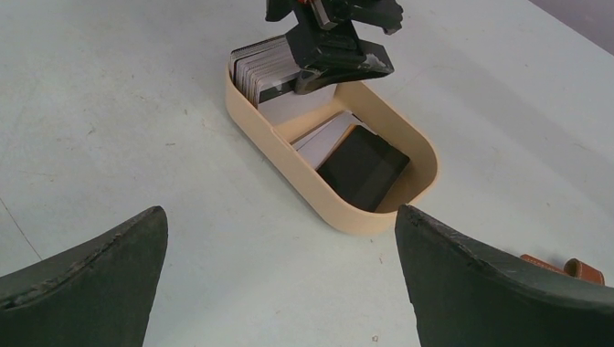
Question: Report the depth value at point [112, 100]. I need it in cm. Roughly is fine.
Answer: Around 32 cm.

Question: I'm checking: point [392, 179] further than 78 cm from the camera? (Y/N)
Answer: N

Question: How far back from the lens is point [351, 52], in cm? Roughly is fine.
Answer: 24 cm or so.

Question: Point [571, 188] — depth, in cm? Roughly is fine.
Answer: I'd estimate 38 cm.

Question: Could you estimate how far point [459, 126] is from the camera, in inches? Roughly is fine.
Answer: It's roughly 16 in from the lens.

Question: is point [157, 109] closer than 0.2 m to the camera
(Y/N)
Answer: N

